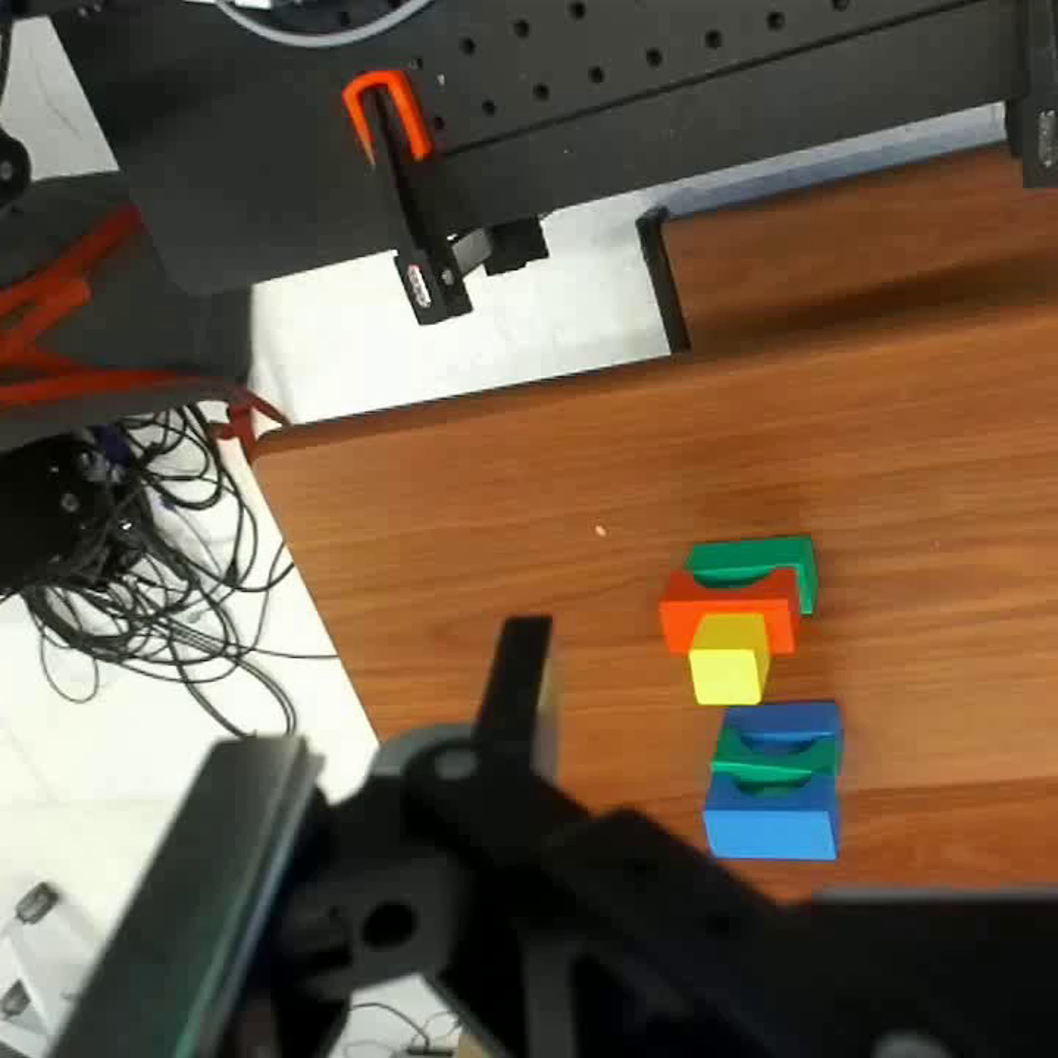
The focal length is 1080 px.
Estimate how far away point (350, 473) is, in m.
0.574
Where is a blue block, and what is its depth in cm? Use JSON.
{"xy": [778, 820], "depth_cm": 50.3}
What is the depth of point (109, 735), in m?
1.912
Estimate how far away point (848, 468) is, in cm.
50.6
